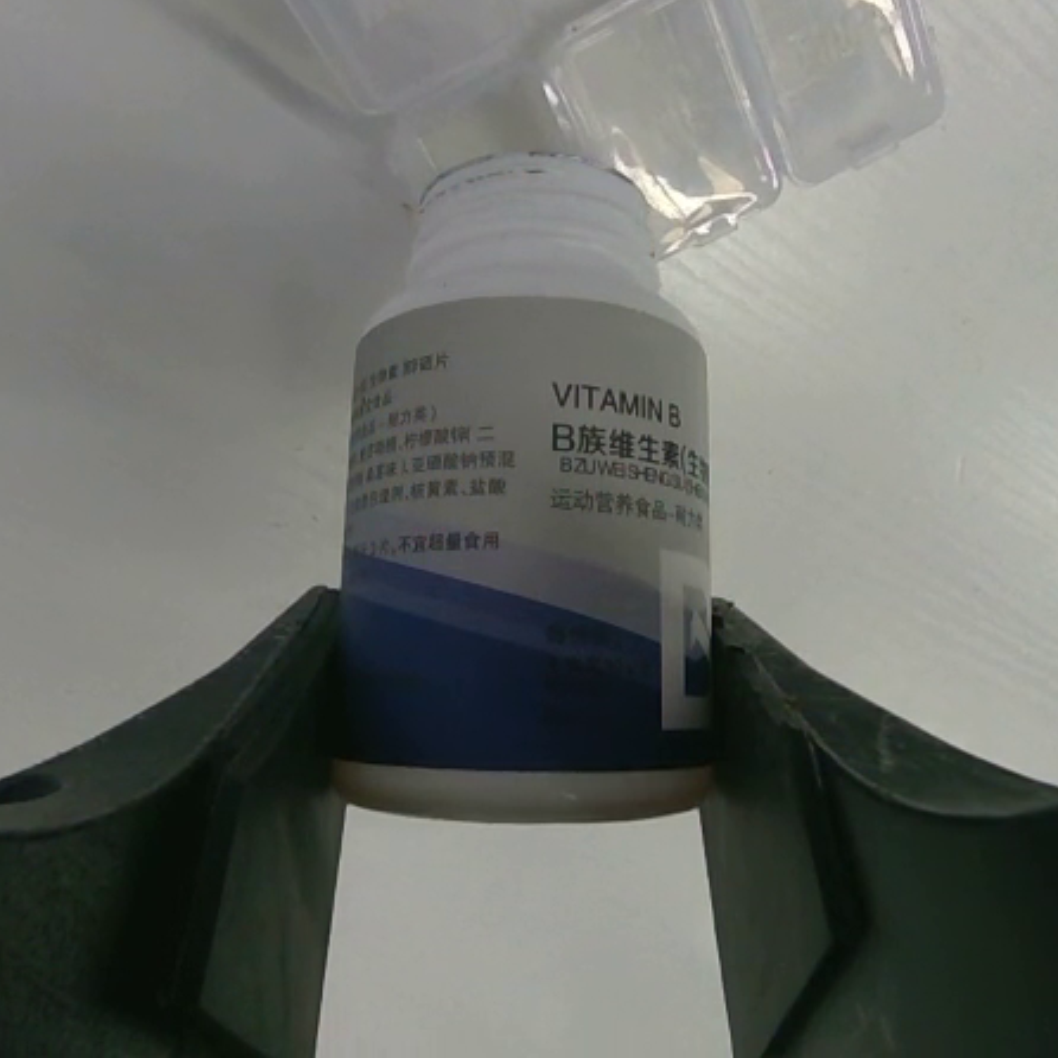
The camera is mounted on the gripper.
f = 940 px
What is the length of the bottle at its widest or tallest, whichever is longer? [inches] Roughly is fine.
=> Around 3 in long.
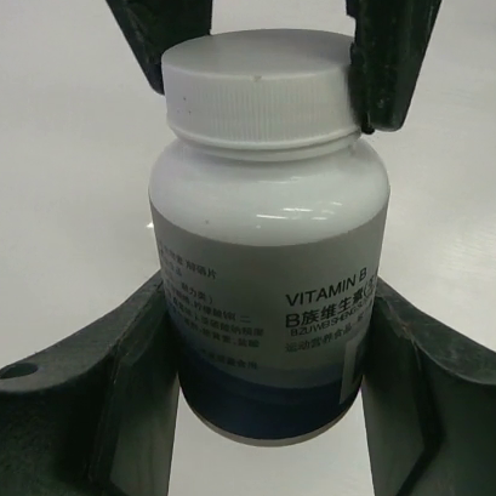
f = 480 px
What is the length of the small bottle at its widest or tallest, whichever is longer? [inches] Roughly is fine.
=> Around 4 in long.
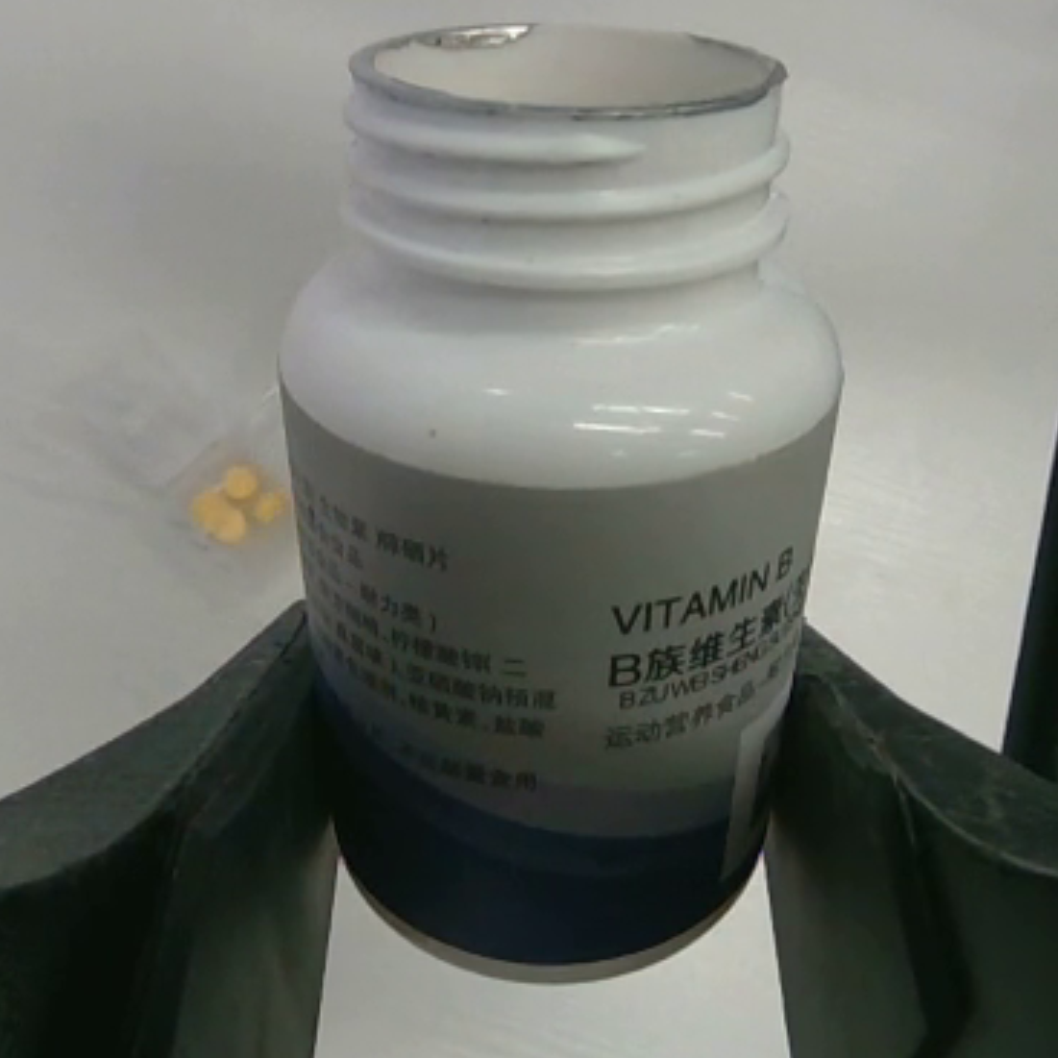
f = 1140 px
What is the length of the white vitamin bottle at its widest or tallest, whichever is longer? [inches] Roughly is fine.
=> Around 4 in long.
